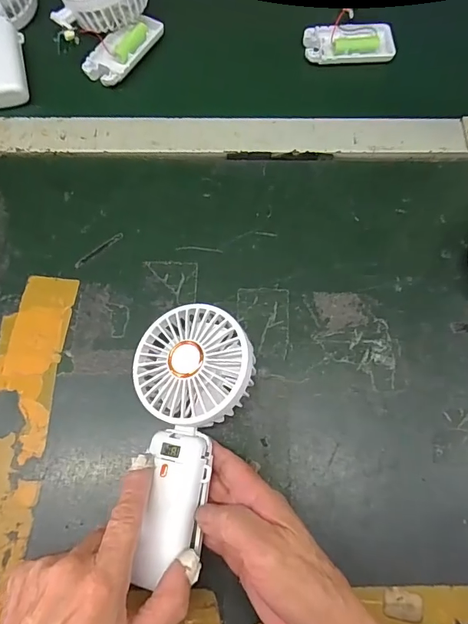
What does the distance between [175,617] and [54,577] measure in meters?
0.07

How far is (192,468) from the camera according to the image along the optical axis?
11.08 inches

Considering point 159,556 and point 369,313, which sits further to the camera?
point 369,313

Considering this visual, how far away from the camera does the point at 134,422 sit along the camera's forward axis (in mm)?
339

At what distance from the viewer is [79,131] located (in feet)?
1.36

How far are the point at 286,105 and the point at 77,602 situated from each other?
692mm

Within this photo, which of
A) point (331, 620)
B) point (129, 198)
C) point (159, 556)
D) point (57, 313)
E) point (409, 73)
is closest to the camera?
point (331, 620)

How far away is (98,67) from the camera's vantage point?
43.6cm

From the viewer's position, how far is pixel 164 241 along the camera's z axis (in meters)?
0.39

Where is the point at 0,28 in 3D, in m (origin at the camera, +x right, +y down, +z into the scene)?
(-0.234, -0.284, 0.427)

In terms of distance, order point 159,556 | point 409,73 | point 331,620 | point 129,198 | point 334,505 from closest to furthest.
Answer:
point 331,620
point 159,556
point 334,505
point 129,198
point 409,73

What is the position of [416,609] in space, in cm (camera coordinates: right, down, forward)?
(12.9, 21.0, 30.1)

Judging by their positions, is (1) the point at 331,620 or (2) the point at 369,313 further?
(2) the point at 369,313

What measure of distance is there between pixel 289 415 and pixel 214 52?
23.05 inches

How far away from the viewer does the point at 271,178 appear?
41.5cm

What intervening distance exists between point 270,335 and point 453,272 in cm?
17.9

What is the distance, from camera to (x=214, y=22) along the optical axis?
641 mm

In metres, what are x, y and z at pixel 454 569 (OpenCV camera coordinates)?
(0.161, 0.188, 0.310)

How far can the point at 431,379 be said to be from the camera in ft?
1.17

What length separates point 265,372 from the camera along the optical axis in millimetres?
356

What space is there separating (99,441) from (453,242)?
360 millimetres

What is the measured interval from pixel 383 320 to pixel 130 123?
1.001ft

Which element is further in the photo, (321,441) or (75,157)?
(75,157)
